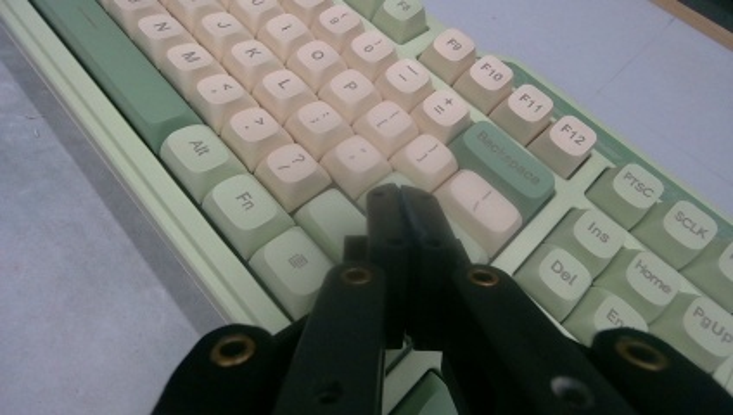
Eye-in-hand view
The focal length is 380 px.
Q1. How far into the scene is the surface at 419,289, counting from the camera? Use mm.
A1. About 78 mm.

Q2. If you measured straight from the surface at 412,19 to the surface at 235,396 with a ruler, what would you get? Use mm.
A2. About 151 mm.

Q3. How far off is the surface at 543,192 from whoever took this picture? Use mm.
A3. About 121 mm.

Q4. distance the surface at 420,82 and the surface at 543,192
Use mm.
A4. About 58 mm.

Q5. Find the real distance, not the image one, between the surface at 697,319 and the surface at 419,289. Use mm.
A5. About 90 mm.

Q6. What's the camera depth reading for the surface at 30,227? Use mm.
A6. About 119 mm.

Q7. For this image, determine the depth of the surface at 697,319. Use mm.
A7. About 107 mm.

